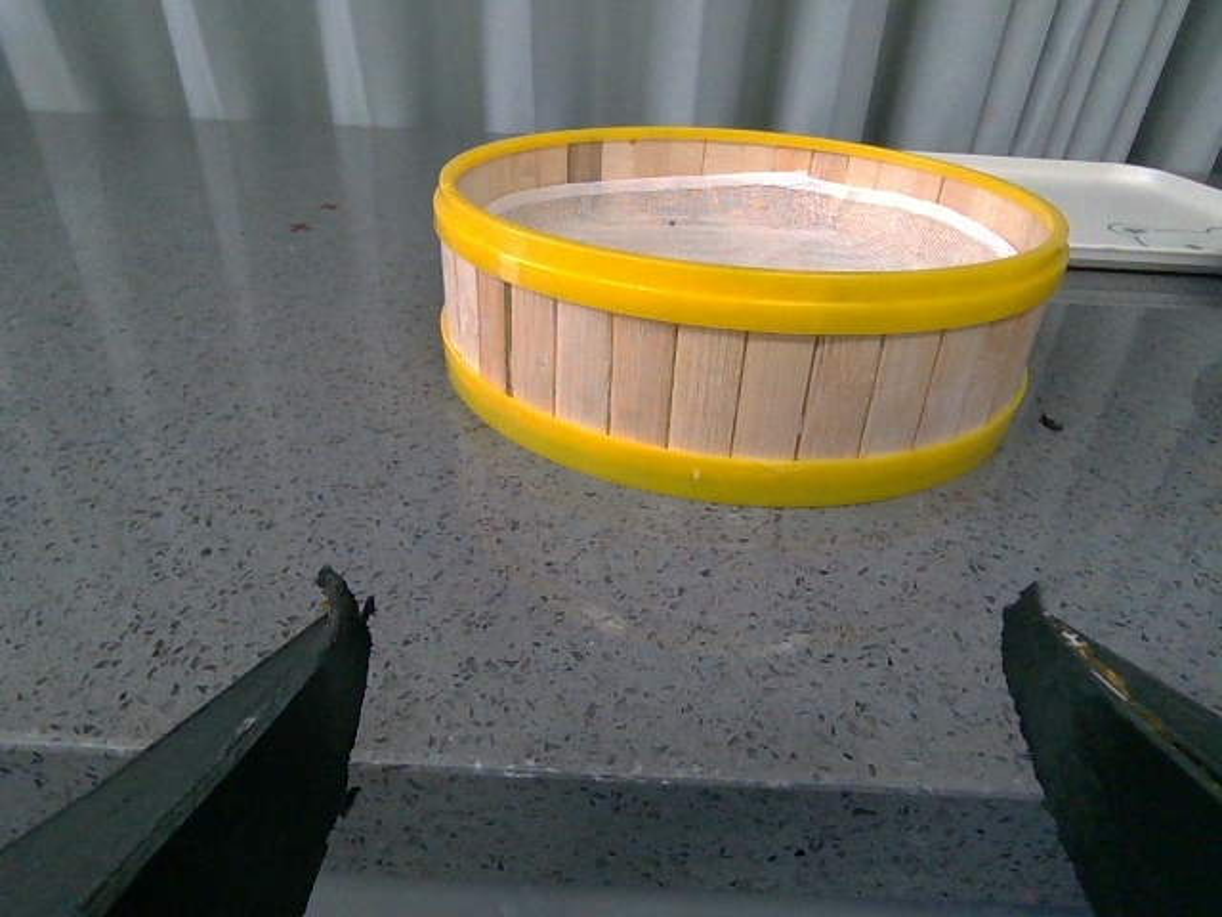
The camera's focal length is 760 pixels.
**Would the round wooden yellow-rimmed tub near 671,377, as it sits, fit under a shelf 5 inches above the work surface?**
Yes

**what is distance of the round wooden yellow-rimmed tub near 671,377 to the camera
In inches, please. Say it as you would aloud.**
Eight inches

